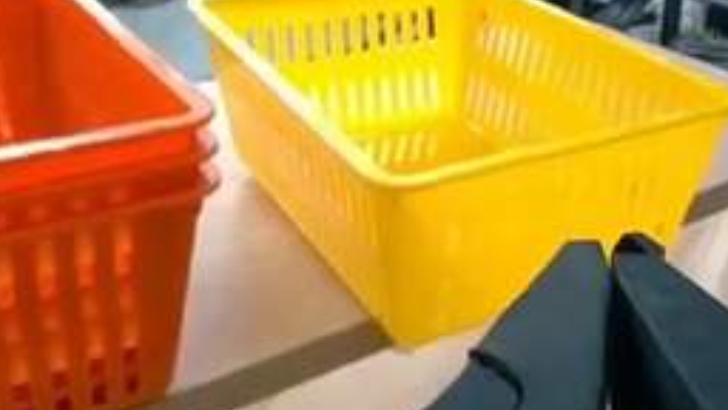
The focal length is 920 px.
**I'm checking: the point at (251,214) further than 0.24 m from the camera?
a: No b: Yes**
b: Yes

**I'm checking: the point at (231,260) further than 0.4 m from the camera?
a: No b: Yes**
a: No

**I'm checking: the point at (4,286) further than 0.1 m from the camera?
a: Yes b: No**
a: Yes

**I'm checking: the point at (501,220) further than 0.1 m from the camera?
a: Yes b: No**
a: Yes

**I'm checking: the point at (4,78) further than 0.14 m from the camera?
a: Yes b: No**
a: Yes

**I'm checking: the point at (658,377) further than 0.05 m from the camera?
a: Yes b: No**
a: Yes

